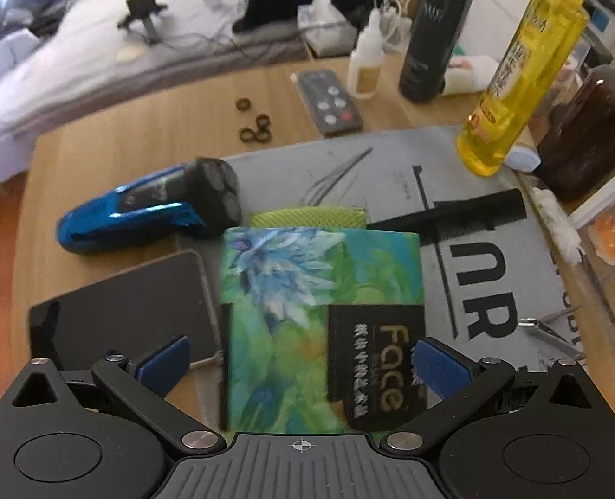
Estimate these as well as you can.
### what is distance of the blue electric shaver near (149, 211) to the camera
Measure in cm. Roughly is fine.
23

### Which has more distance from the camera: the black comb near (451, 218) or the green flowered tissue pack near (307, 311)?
black comb

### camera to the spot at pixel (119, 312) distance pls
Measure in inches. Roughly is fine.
10

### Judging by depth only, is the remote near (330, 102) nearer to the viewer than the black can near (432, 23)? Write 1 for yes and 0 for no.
0

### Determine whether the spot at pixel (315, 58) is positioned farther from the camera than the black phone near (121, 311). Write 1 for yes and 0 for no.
1

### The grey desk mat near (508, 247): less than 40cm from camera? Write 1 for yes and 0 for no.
1

